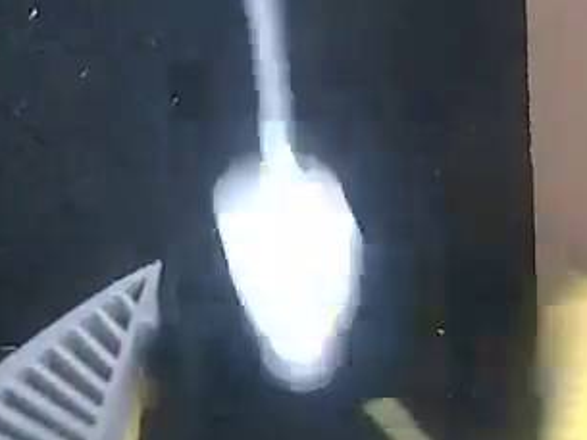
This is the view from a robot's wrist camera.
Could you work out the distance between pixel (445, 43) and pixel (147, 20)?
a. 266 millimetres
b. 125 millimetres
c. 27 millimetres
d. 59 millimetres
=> d. 59 millimetres
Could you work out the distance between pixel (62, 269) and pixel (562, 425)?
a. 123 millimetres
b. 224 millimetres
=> a. 123 millimetres
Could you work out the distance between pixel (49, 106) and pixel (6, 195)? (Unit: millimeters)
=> 23 millimetres
